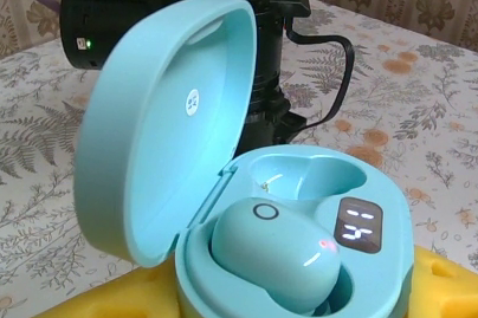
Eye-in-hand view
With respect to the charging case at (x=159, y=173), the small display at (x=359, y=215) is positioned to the right in the frame.
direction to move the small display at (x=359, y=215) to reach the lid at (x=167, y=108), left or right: left
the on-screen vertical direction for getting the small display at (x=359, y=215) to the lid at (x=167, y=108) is up
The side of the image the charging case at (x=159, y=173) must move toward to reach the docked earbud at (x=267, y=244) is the right.
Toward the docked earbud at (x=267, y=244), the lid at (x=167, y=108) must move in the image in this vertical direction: down.
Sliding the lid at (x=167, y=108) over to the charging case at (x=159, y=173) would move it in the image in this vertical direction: down.
